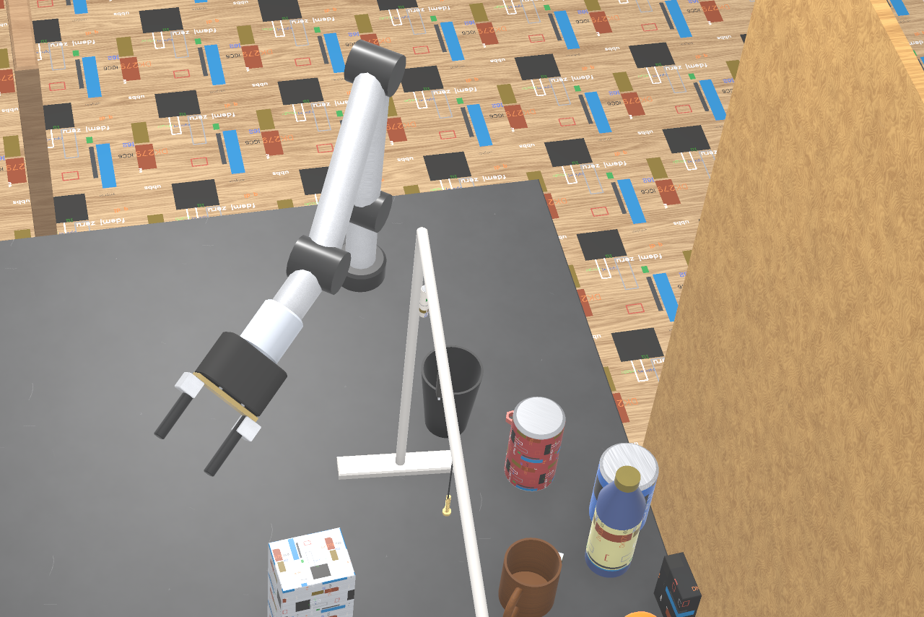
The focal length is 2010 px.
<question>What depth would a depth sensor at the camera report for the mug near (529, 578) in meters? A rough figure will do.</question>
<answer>approximately 2.5 m</answer>
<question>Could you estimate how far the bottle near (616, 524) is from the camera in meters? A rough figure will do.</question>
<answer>approximately 2.4 m</answer>
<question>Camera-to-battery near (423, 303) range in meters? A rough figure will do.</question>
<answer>approximately 2.2 m</answer>
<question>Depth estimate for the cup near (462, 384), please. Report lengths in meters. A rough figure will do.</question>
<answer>approximately 2.6 m</answer>
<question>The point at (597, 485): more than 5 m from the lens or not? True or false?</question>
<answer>false</answer>
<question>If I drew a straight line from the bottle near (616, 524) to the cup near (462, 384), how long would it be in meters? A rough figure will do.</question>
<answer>approximately 0.3 m</answer>
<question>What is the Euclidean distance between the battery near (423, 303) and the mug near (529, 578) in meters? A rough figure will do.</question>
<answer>approximately 0.5 m</answer>
